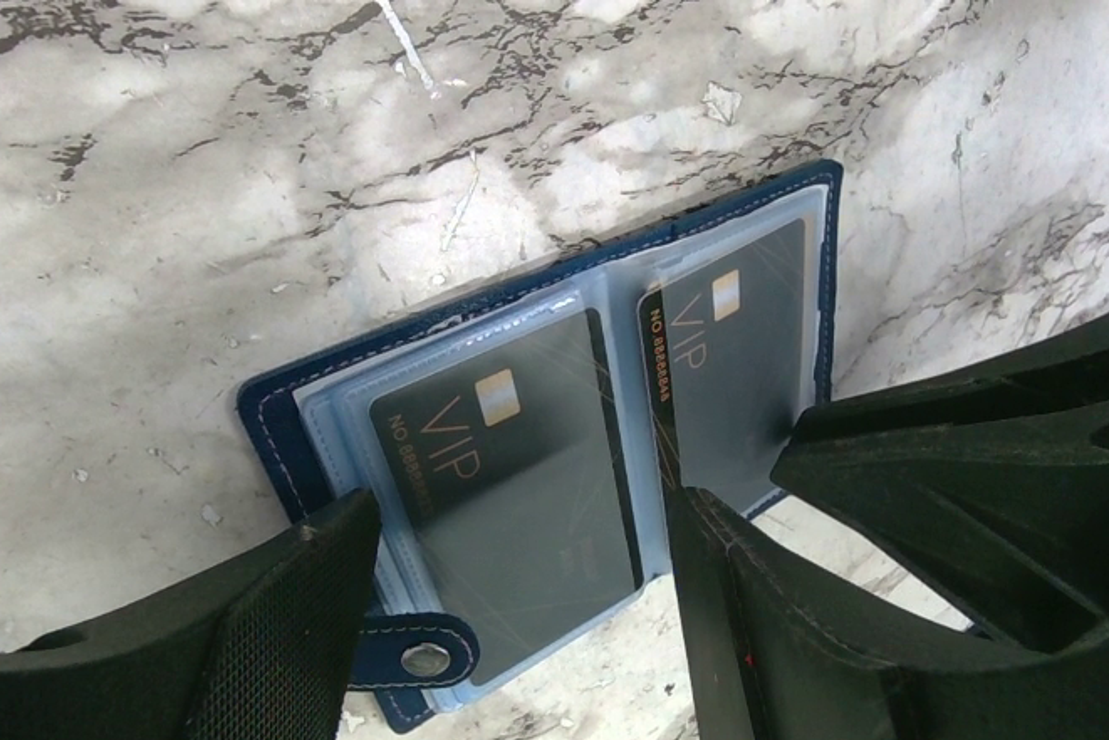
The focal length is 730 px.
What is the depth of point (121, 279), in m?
0.119
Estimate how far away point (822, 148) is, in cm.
19.1
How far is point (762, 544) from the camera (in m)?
0.109
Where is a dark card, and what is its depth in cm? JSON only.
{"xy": [500, 443], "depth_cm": 15.9}
